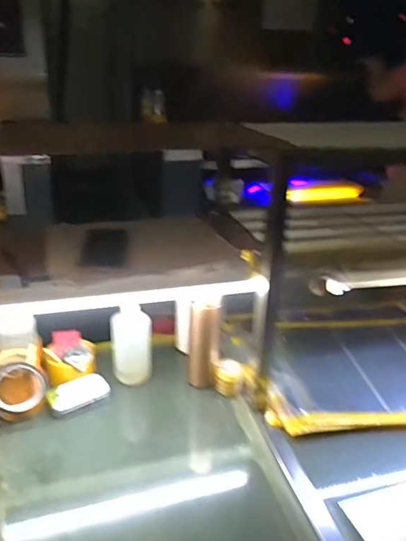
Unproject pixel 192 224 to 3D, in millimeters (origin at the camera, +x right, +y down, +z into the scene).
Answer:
(-19, -85, 834)

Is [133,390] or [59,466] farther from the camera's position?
[133,390]

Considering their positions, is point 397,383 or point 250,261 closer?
point 250,261

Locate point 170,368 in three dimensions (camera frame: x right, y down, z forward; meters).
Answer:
(-0.076, 0.229, 1.092)

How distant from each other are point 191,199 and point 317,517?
1459mm

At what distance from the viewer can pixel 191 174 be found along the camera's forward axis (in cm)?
198.1

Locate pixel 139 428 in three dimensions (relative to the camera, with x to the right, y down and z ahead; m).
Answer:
(-0.142, 0.352, 1.055)

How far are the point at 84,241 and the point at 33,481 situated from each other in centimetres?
40.4

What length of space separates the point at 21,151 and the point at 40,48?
69.7cm

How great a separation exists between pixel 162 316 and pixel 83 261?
1.930ft

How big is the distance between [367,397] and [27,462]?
687mm

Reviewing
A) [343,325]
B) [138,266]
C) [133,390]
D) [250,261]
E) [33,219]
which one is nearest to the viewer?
[138,266]

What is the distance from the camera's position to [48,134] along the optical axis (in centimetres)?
214.0

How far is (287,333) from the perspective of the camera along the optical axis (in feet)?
3.868

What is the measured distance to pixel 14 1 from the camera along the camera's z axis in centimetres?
218.4

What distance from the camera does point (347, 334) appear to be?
121.3cm

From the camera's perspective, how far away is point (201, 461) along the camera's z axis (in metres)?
1.064

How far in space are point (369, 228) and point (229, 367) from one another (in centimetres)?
42.5

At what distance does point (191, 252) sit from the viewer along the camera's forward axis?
2.646 ft

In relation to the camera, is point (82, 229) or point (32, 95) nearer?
point (82, 229)

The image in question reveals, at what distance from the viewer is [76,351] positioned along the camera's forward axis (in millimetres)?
976

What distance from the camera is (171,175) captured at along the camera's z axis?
6.621 feet

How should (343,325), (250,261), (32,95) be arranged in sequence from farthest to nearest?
1. (32,95)
2. (343,325)
3. (250,261)
